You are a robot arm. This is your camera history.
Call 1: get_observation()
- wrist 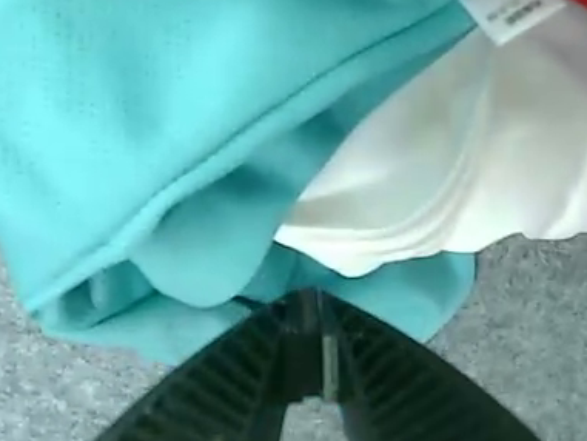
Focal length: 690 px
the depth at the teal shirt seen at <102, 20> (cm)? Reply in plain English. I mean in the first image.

Around 11.5 cm.

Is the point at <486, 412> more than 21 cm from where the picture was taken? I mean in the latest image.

No.

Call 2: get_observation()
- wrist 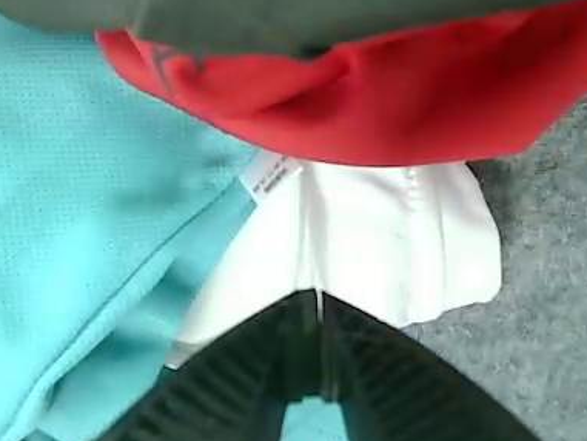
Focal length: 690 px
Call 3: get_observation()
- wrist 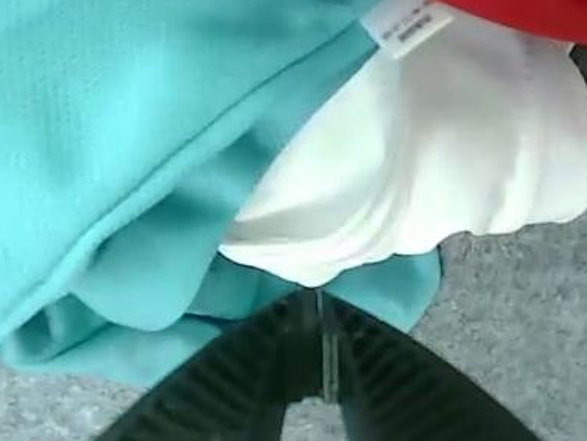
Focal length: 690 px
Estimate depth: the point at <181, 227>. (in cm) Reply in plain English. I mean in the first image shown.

Close to 12.5 cm.

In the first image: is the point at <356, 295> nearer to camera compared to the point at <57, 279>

No.

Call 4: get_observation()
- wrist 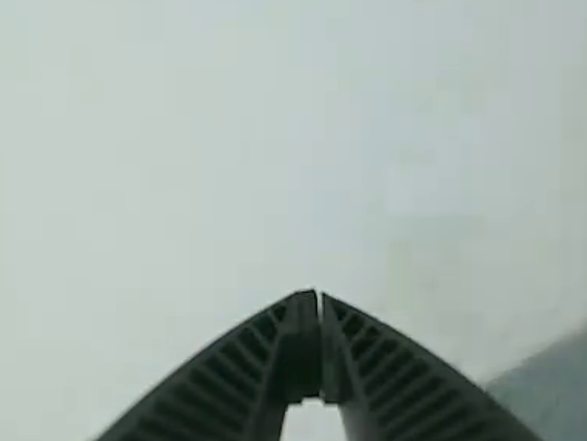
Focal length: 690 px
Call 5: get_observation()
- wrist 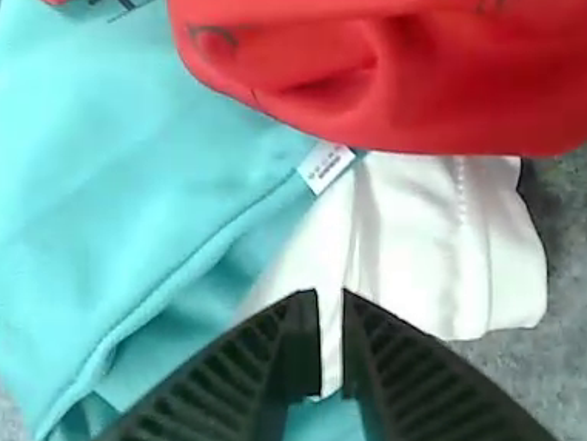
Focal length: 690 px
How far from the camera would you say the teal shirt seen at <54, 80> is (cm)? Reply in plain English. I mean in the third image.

Around 12.8 cm.

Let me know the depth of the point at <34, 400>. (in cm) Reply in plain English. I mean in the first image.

It's about 24.4 cm away.

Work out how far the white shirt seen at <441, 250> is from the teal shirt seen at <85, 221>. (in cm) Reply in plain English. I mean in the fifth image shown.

Straight line: 9.6 cm.

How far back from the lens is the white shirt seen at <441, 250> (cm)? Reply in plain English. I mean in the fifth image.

Somewhere near 19.6 cm.

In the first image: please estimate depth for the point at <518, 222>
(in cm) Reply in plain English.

It's 15.9 cm away.

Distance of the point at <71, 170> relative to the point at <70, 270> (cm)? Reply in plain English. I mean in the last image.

Roughly 2.7 cm in a straight line.

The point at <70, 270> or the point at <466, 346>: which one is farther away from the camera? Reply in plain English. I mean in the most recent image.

The point at <466, 346> is the farther one.

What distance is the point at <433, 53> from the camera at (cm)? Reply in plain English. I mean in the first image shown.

Close to 12.9 cm.

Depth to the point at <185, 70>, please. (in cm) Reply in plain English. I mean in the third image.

12.9 cm, roughly.

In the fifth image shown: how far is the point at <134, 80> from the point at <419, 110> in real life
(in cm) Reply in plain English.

It's about 8.0 cm.

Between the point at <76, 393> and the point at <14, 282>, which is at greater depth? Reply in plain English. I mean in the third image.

The farther one is the point at <76, 393>.

